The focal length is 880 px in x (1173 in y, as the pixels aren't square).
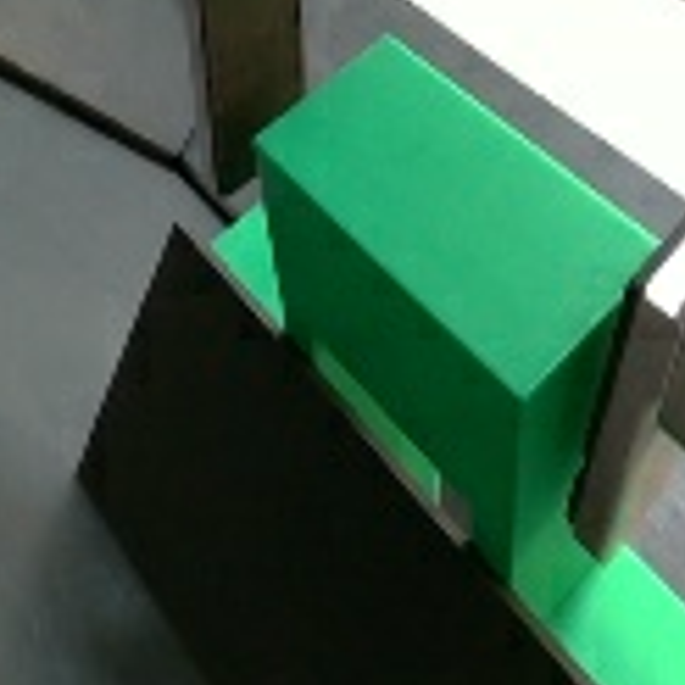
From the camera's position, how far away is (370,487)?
0.150 metres

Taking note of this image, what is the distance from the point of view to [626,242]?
5.00 inches

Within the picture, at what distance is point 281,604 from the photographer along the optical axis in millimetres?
157

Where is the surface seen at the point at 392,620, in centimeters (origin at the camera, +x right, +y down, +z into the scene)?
(0.8, 3.5, 14.3)

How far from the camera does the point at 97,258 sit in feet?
1.059

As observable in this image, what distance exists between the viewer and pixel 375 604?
14.6 cm

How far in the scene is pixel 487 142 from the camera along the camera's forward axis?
14.1 centimetres

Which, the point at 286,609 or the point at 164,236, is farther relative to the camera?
the point at 164,236

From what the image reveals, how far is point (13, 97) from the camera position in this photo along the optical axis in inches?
16.76

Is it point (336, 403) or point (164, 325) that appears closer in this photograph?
point (336, 403)

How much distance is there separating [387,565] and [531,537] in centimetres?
2.5

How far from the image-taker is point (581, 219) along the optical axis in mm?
130

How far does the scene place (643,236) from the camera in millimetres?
127

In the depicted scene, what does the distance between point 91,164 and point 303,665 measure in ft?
1.020

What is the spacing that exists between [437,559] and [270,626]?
0.036 m

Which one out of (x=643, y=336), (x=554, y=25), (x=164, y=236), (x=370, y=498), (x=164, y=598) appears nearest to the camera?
(x=643, y=336)

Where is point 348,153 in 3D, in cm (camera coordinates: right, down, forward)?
(0.1, -2.3, 14.4)

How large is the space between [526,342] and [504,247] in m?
0.014

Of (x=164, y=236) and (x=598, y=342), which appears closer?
(x=598, y=342)

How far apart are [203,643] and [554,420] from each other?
0.263 ft

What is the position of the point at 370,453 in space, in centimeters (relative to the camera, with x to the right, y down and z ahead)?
(0.5, 1.5, 15.1)

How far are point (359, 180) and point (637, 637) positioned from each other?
0.078 metres

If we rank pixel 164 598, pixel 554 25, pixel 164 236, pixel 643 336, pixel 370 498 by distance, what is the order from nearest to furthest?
pixel 643 336 → pixel 370 498 → pixel 164 598 → pixel 164 236 → pixel 554 25
